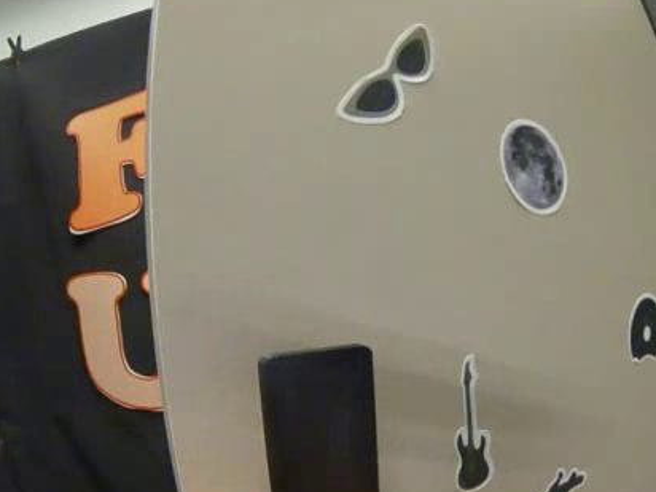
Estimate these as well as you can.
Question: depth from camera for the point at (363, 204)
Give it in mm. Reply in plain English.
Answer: Measured from the camera, the point at (363, 204) is 174 mm away.

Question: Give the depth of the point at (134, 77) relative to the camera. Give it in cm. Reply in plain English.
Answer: The z-distance from the camera to the point at (134, 77) is 99.2 cm.

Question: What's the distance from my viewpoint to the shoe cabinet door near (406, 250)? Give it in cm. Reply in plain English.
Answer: The shoe cabinet door near (406, 250) sits 17.8 cm from the camera.

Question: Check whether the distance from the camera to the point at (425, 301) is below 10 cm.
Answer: No

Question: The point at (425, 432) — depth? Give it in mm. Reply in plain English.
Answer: The point at (425, 432) sits 174 mm from the camera.

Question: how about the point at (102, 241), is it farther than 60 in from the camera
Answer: No

